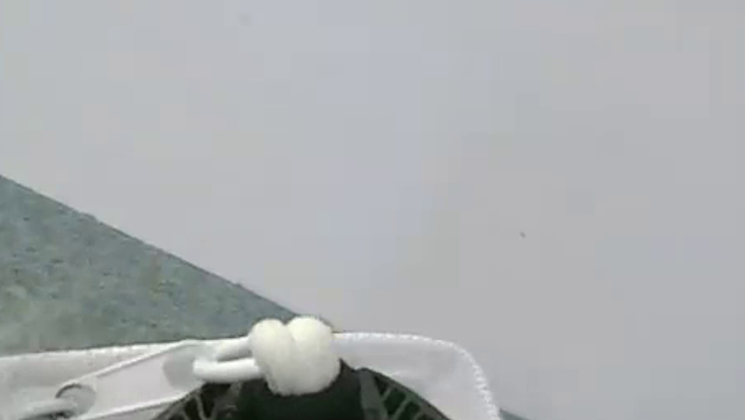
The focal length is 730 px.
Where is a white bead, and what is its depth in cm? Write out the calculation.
Position in the image: (293, 353)
Endpoints: (256, 358), (336, 354)
Apparent size = √((336 − 256)² + (358 − 354)²) = 80 px
Physical size ≈ 1.4 cm
Distance from the camera = focal length × physical size ÷ apparent size = 730 × 1.4 ÷ 80 = 12.8 cm
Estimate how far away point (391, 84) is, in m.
0.494
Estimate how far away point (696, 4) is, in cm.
40.0
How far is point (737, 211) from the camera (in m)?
0.451
